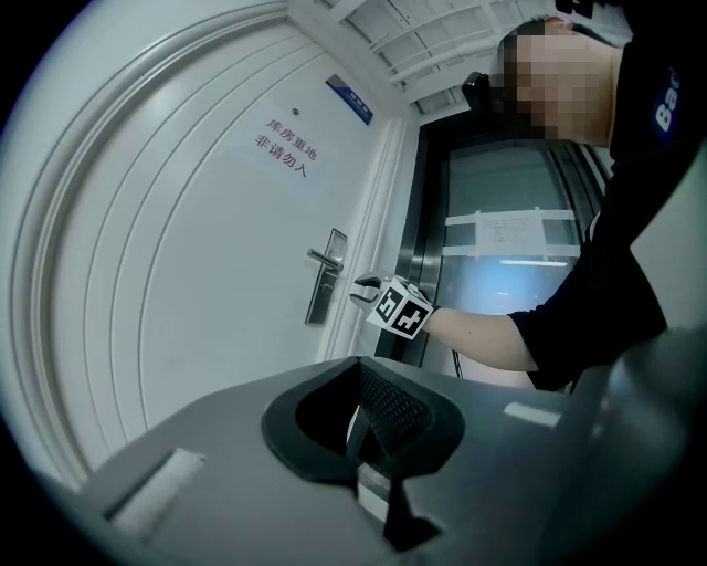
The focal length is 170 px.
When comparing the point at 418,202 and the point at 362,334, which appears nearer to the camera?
the point at 362,334

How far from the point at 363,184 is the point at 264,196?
41.8cm

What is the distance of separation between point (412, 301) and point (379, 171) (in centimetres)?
66.8

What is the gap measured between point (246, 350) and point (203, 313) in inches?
5.76

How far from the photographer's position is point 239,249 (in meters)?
0.354

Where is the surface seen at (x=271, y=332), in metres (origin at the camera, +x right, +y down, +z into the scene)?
(-0.236, 0.150, 0.419)

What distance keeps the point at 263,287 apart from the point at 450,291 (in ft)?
2.416

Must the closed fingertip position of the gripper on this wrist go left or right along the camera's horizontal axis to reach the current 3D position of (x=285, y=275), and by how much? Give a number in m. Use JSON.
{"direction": "left", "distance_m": 0.207}

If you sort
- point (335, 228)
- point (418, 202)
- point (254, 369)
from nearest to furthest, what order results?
point (254, 369)
point (335, 228)
point (418, 202)

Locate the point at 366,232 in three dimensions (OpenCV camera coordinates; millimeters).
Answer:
(37, -173, 619)

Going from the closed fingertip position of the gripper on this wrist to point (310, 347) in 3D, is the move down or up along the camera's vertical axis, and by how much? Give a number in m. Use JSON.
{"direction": "down", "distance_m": 0.174}

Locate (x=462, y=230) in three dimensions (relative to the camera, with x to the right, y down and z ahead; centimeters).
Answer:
(53.2, -24.0, 73.9)

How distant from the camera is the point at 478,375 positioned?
52.4 centimetres

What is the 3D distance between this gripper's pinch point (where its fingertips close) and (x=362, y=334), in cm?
55.1

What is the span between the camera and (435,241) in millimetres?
812

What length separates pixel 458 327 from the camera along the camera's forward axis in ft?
0.865

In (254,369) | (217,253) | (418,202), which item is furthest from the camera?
(418,202)

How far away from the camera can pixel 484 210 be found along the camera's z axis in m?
0.684

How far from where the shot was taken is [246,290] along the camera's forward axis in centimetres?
37.4

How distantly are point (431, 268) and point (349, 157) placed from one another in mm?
626

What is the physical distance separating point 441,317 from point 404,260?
519 mm

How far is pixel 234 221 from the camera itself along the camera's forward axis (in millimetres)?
340

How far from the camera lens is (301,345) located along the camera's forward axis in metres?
0.486

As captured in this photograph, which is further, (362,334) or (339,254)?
(362,334)

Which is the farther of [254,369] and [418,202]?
[418,202]

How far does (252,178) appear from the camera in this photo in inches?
13.94

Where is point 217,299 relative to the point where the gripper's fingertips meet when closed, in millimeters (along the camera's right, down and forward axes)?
(-335, -4, 212)
